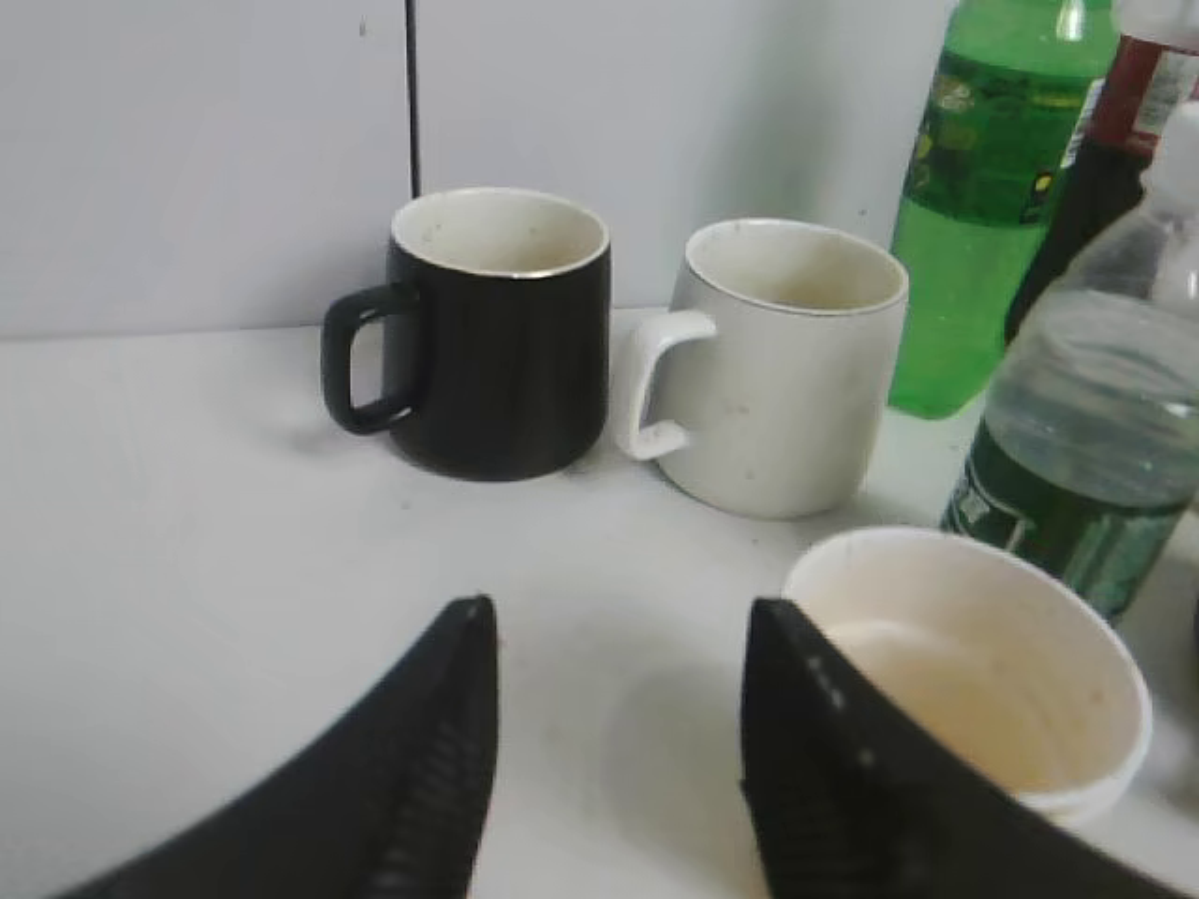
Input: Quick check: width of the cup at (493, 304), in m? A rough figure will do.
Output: 0.10 m
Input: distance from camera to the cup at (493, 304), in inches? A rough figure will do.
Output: 12 in
